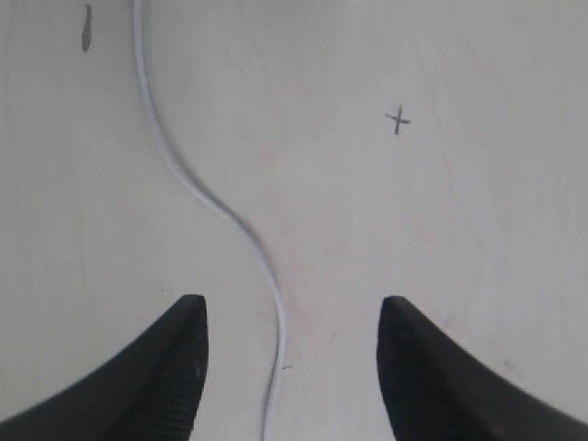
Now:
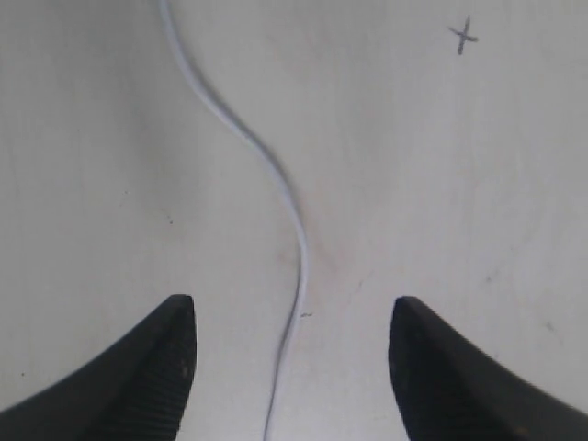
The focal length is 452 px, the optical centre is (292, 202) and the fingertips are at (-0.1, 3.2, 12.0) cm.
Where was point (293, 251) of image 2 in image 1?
[271, 310]
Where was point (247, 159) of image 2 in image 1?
[226, 232]
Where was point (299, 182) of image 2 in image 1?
[273, 251]
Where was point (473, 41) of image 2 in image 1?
[406, 123]
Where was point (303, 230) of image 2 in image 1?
[278, 291]
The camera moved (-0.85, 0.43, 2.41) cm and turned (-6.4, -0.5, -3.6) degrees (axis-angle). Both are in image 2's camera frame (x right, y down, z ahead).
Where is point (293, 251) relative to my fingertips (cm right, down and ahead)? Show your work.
Same point in image 1: (271, 310)
Lens distortion: small
With the camera's turn undone = (271, 310) rotated by (6.4, 0.5, 3.6) degrees = (270, 256)
Disparity in x = 270 - 293 = -23 px
Pixels from centre = 270 - 292 = -22 px
Depth = (focal length × move right - pixels from centre × move ahead) / disparity = (452 × (-0.85) - (-22) × 2.41) / (-23) = (-384.2 - (-53.02)) / (-23) = -331.18 / (-23) = 14.4 cm
Right of the camera = (x - centre x) × depth / focal length = (293 - 292) × 14.4 / 452 = 0.0 cm
Down from the camera = (y - centre y) × depth / focal length = (251 - 202) × 14.4 / 452 = 1.6 cm
Offset = (right, down, depth) - fingertips = (0.0, 1.6, 14.4) - (-0.1, 3.2, 12.0) = (0.1, -1.6, 2.4) cm
Between the fingers? no
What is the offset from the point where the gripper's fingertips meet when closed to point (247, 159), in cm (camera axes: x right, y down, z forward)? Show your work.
Same point in image 1: (226, 232)
Lens distortion: small
With the camera's turn undone = (226, 232) rotated by (6.4, 0.5, 3.6) degrees = (230, 177)
Disparity in y = 177 - 159 = 18 px
Pixels from centre = 177 - 202 = -25 px
Depth = (focal length × move down - pixels from centre × move ahead) / disparity = (452 × 0.43 - (-25) × 2.41) / 18 = (194.36 - (-60.25)) / 18 = 254.61 / 18 = 14.1 cm
Right of the camera = (x - centre x) × depth / focal length = (247 - 292) × 14.1 / 452 = -1.4 cm
Down from the camera = (y - centre y) × depth / focal length = (159 - 202) × 14.1 / 452 = -1.3 cm
Offset = (right, down, depth) - fingertips = (-1.4, -1.3, 14.1) - (-0.1, 3.2, 12.0) = (-1.3, -4.5, 2.1) cm
Between the fingers? no
